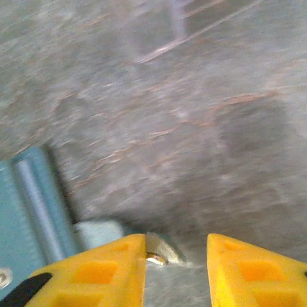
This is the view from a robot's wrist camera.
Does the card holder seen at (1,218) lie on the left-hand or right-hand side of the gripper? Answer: left
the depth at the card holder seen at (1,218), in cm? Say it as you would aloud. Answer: twelve centimetres
